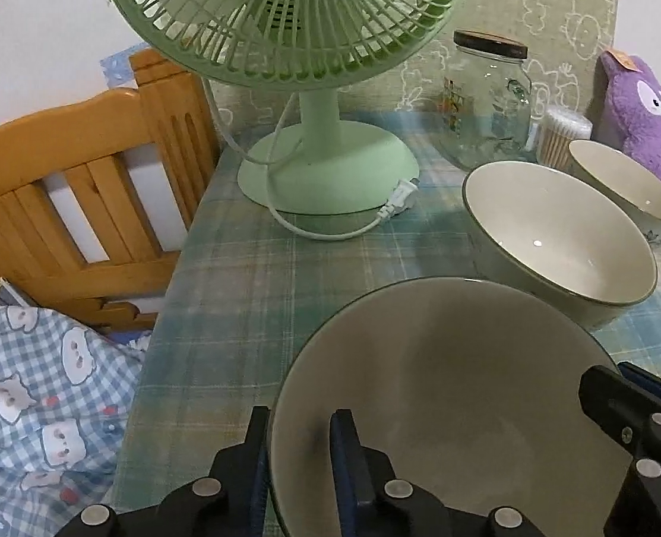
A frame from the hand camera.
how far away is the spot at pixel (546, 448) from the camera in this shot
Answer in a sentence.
I'd say 11.5 cm.

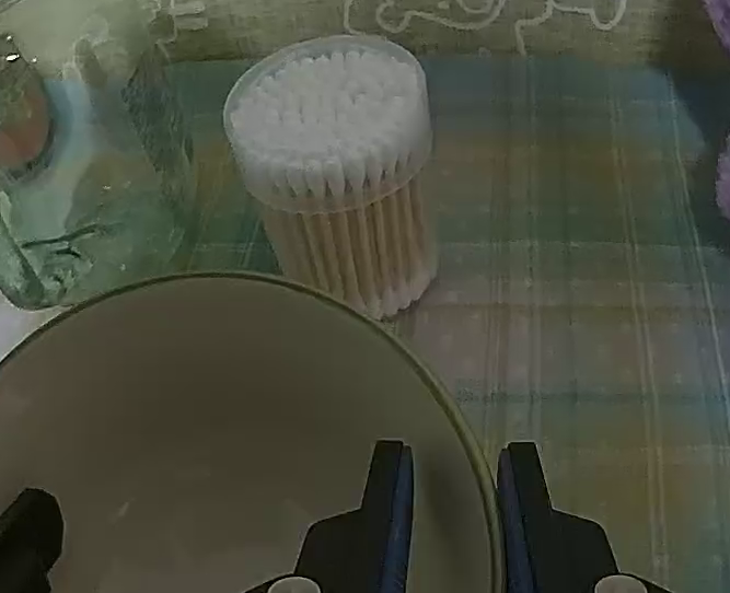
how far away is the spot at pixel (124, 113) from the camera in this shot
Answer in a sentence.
I'd say 19.3 cm.

